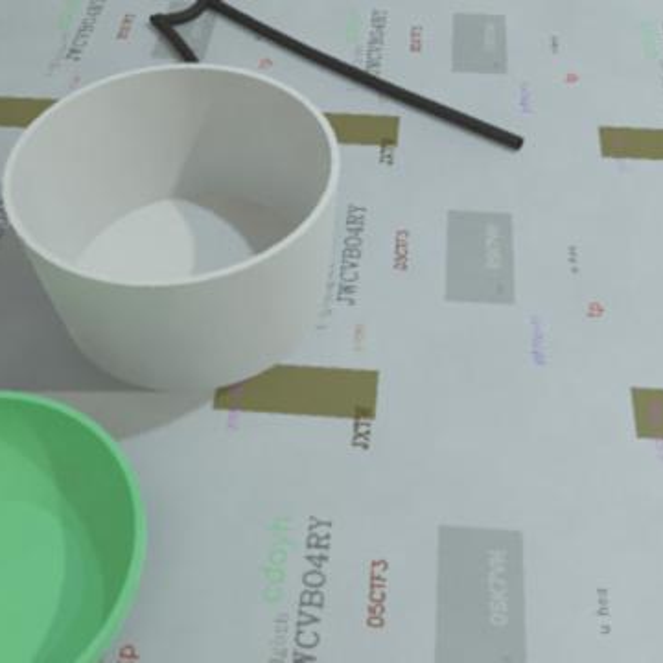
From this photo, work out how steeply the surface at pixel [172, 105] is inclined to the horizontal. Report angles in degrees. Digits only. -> 85
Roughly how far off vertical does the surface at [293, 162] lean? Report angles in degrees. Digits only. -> 6
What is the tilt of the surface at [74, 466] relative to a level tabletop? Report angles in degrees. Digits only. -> 48
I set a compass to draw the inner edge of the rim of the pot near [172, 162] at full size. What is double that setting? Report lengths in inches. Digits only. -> 4.6
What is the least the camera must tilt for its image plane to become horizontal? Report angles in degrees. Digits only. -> 40
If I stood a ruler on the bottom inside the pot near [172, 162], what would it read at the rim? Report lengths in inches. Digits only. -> 2.5
